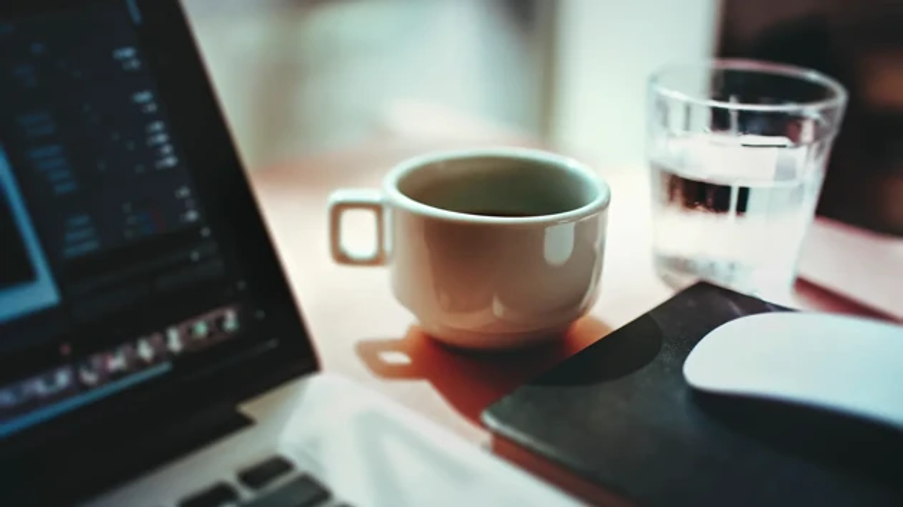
1. How wide does the drinking glass measure?
0.072 m
2. How wide does the white coffee cup measure?
0.074 m
3. How far away does the cup rim located at (495,152) sit from the point where this was shot?
0.551 m
4. Please tell me how long the cup rim located at (495,152) is.
0.086 m
5. Estimate the distance that separates the cup rim located at (495,152) and the drinking glass located at (738,168).
0.099 m
